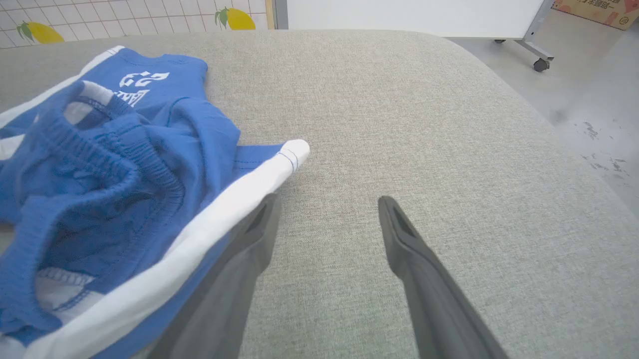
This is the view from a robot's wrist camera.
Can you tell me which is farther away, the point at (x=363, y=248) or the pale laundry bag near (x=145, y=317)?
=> The camera can't see the pale laundry bag from here.
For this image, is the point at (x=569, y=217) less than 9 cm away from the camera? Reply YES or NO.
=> NO
